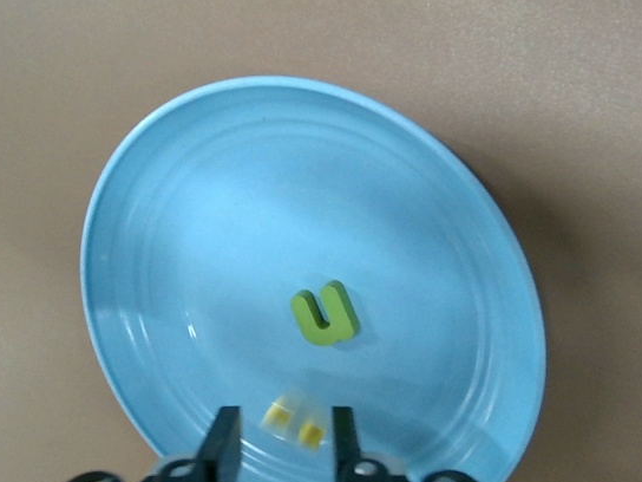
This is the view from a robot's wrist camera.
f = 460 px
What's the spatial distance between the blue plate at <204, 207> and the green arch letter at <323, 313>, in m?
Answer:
Roughly 0.067 meters in a straight line.
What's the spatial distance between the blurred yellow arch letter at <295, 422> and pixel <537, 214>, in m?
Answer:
Roughly 0.135 meters in a straight line.
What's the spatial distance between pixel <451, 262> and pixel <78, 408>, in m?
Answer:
Roughly 0.244 meters in a straight line.
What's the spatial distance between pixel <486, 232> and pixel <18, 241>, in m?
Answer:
Roughly 0.249 meters in a straight line.
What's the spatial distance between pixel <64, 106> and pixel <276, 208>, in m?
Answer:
Roughly 0.123 meters in a straight line.
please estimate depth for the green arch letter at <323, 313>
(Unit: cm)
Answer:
It's 18.7 centimeters away.
